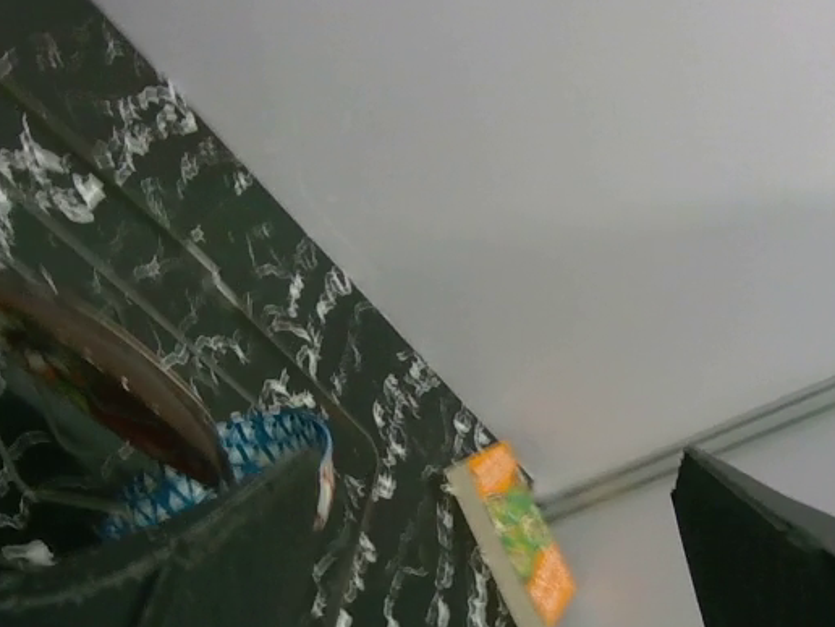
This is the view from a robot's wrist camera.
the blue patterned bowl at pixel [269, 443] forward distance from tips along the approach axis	104 millimetres.
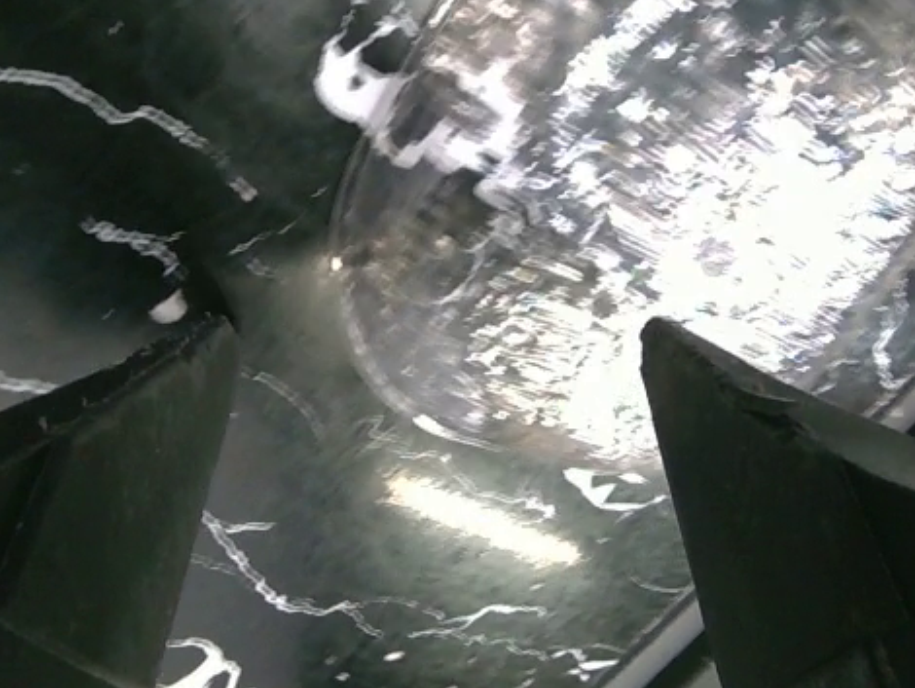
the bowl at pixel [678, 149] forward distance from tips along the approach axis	40 millimetres.
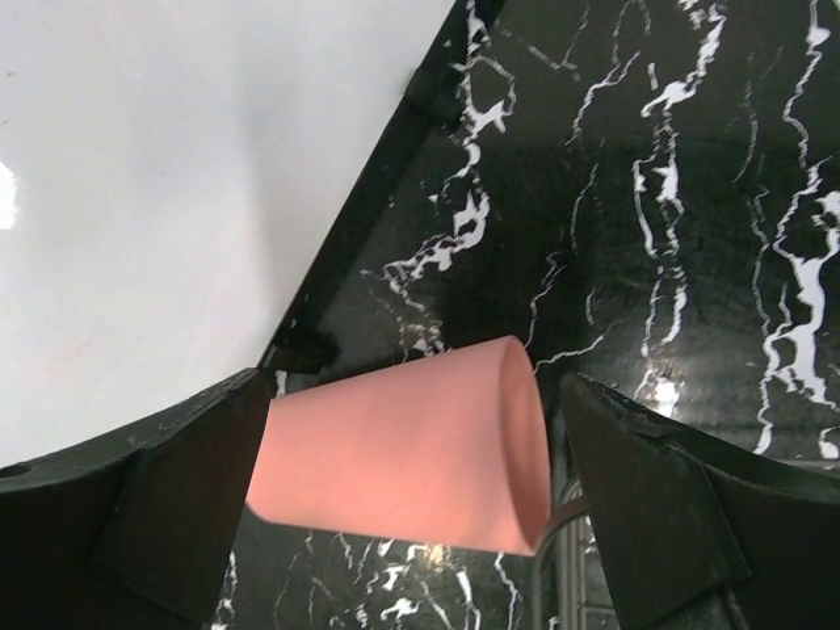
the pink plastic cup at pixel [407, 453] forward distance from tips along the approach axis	6 millimetres.
